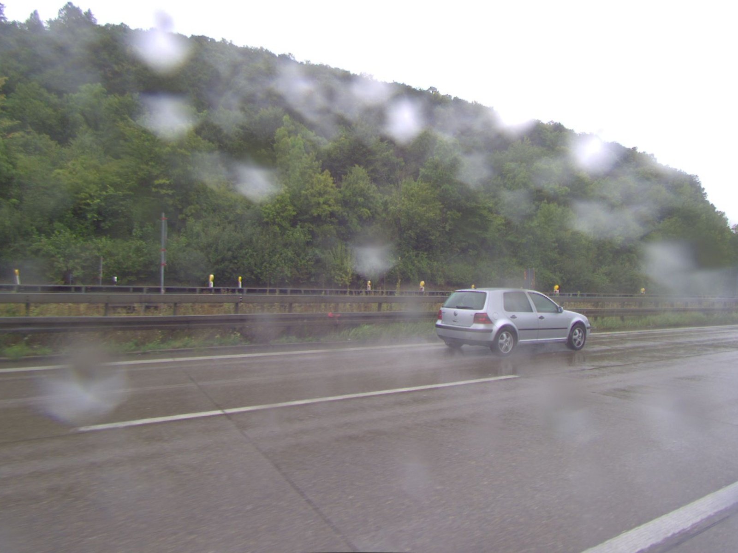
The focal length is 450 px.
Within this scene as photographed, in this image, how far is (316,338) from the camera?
35.6 ft

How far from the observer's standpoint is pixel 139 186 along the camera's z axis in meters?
35.3

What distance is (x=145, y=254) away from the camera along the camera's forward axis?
30.7 m

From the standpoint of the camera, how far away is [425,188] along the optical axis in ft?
154

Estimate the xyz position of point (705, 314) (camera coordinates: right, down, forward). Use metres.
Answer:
(15.82, 1.75, 21.64)

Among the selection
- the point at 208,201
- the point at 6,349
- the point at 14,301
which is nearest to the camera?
the point at 6,349

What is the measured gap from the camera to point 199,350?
932 centimetres

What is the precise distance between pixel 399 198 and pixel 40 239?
109ft

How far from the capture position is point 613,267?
201 feet

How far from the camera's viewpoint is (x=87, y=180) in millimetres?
31639

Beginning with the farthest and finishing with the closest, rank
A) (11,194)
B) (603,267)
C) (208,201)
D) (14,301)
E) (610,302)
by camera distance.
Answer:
1. (603,267)
2. (208,201)
3. (11,194)
4. (610,302)
5. (14,301)

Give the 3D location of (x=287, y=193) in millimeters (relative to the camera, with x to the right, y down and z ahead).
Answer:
(-7089, -6906, 39355)

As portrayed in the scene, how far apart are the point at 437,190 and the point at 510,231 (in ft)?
43.1

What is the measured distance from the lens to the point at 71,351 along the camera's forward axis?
27.2 feet

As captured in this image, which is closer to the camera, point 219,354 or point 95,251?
point 219,354

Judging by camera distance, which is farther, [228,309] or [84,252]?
[84,252]

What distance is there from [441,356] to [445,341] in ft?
1.02

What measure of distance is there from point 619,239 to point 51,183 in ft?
227

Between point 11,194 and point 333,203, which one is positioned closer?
point 11,194

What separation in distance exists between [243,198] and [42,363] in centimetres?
3432

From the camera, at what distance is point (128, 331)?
9.31 metres

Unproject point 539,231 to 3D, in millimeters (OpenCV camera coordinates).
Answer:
(21300, -5428, 57160)

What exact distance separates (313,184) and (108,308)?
32664 millimetres
